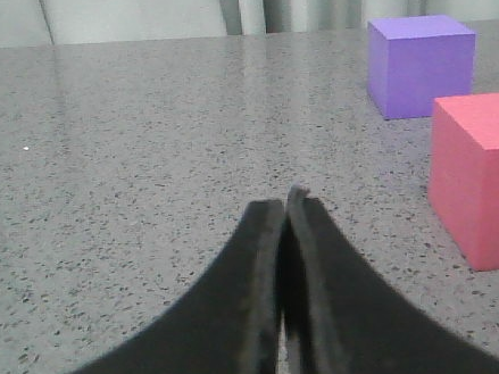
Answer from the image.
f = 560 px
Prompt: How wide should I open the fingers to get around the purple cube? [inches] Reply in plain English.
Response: Somewhere near 3.0 inches.

